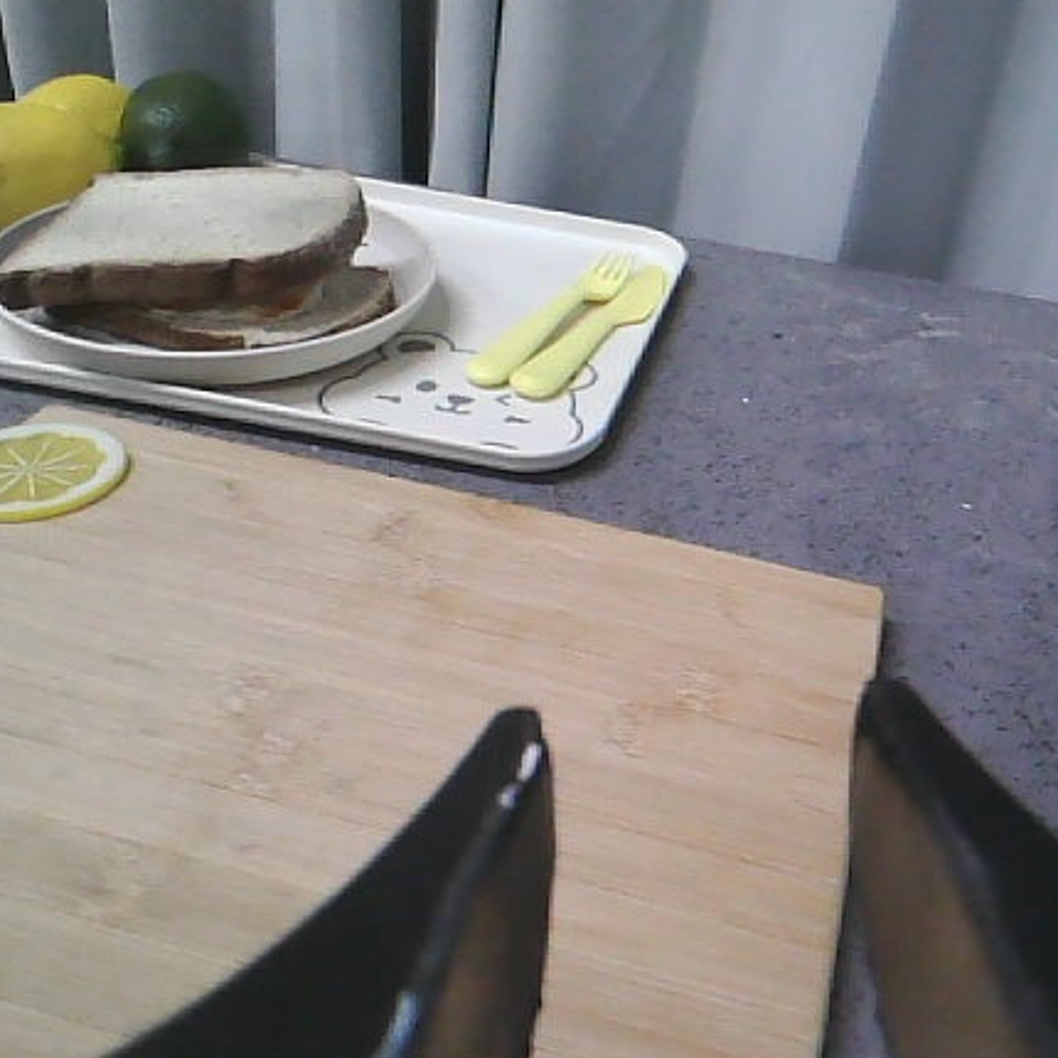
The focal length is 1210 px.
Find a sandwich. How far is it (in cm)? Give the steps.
Pixel: (230, 259)
Edge pixels: (3, 258), (350, 258)
Size in the image = 350 - 3 = 347 px
True size ≈ 14.1 cm
Distance = focal length · true size / size in the image = 1210 · 14.1 / 347 = 49.2 cm
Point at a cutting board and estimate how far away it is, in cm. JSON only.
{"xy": [190, 690], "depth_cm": 35.0}
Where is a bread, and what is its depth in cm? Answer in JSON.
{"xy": [355, 296], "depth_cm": 56.1}
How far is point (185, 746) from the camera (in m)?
0.332
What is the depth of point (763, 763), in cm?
34.8
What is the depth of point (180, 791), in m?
0.320
